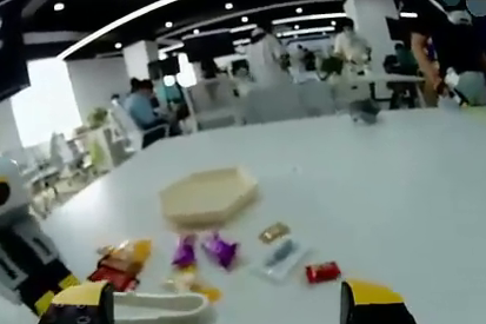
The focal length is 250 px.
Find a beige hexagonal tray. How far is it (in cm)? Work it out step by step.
Pixel: (206, 198)
Opposite edges: (161, 206), (256, 192)
Apparent span = √((256 − 161)² + (206 − 192)²) = 96 px
Real span ≈ 19.7 cm
Distance from the camera = focal length × real span / apparent span = 250 × 19.7 / 96 = 51.3 cm
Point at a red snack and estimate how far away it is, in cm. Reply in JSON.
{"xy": [319, 272], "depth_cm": 26.6}
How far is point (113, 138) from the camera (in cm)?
368.4
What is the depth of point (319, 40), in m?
5.46
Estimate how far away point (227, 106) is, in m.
2.27
